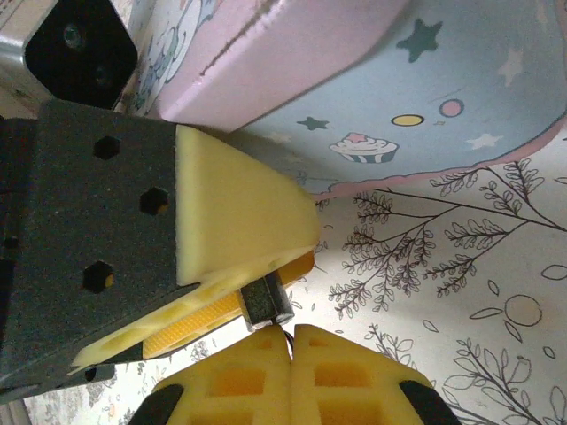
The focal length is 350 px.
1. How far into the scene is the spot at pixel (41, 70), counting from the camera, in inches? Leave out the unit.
4.1
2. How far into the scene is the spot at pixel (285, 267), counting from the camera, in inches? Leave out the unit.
4.0
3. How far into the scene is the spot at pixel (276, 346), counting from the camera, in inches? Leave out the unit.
3.0
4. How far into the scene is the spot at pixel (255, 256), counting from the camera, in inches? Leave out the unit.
2.9
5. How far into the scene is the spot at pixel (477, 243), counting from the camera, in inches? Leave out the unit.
4.4
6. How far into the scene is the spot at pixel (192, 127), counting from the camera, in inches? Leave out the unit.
3.0
